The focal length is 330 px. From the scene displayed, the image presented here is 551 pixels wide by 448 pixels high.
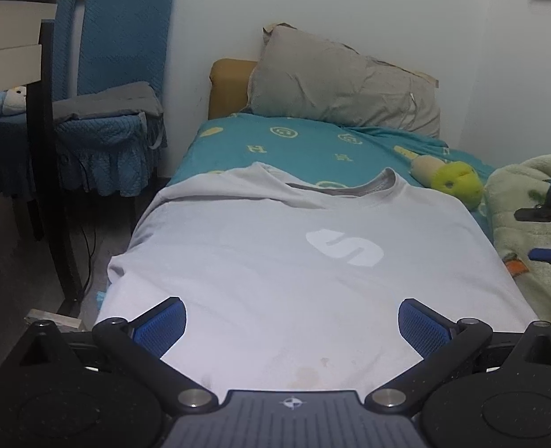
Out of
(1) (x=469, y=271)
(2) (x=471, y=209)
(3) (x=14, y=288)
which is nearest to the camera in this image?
(1) (x=469, y=271)

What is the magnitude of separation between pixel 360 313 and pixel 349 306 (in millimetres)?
13

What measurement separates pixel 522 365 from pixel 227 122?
942 millimetres

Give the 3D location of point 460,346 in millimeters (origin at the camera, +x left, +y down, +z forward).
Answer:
(-50, 34, 76)

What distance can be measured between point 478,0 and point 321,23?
749 millimetres

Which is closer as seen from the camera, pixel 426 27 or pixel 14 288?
pixel 14 288

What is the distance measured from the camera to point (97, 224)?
105.0 cm

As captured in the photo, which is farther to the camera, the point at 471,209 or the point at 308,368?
the point at 471,209

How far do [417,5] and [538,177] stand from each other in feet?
3.256

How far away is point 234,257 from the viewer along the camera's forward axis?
34.5 cm

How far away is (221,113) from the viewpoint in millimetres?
1063

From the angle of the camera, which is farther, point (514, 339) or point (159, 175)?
point (159, 175)

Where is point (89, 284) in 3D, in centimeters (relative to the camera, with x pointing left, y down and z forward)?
(51.9, 16.8, 81.2)

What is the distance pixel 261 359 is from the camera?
23.2 cm

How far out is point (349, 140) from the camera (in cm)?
91.0

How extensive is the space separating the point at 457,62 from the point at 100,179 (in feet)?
4.656

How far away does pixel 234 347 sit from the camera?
0.782 ft

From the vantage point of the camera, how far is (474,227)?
0.416 metres

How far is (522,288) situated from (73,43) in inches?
59.31

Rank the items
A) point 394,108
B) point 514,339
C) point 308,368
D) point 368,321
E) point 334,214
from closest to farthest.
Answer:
point 514,339 < point 308,368 < point 368,321 < point 334,214 < point 394,108

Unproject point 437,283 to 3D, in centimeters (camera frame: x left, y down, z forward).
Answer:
(-18.1, 6.7, 33.6)

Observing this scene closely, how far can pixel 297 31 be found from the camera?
3.279ft

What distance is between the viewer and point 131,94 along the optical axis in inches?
37.94
